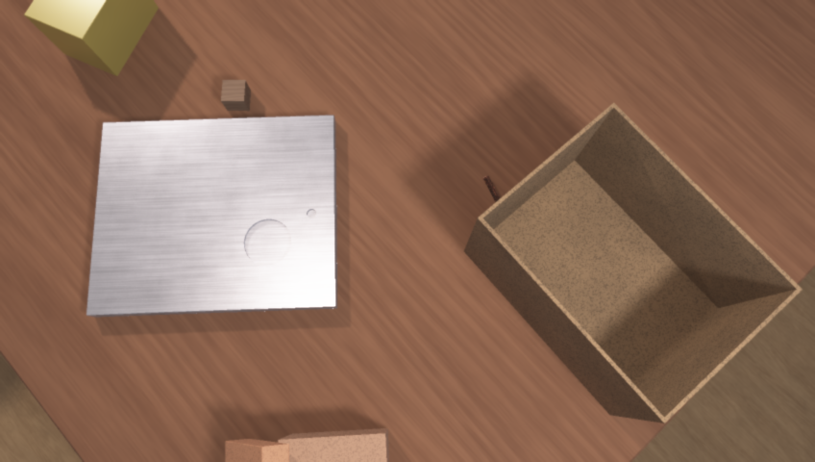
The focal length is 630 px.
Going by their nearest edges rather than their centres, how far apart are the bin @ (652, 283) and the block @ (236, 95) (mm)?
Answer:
about 234 millimeters
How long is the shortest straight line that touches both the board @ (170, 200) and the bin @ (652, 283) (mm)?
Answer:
about 110 millimeters
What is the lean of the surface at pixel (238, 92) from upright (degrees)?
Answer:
about 89°
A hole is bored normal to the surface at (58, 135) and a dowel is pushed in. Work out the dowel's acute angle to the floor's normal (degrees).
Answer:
about 0°
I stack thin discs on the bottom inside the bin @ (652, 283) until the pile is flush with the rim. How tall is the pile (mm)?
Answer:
about 110 millimeters
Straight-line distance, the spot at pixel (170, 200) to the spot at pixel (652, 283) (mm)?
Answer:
about 418 millimeters
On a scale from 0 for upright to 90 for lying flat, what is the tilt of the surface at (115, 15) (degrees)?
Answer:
about 0°
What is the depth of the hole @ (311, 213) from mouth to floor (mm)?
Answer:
about 4 millimeters
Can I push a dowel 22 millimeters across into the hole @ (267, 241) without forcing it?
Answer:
yes
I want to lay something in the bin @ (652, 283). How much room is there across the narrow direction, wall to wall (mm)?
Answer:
about 128 millimeters
